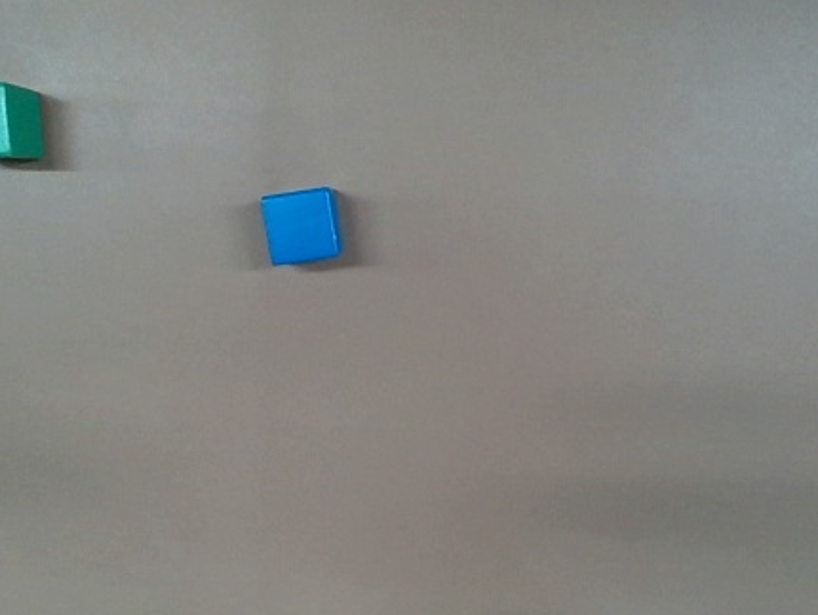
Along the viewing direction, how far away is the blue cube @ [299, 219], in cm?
around 52.7 cm
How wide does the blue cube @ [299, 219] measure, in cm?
around 5.1 cm
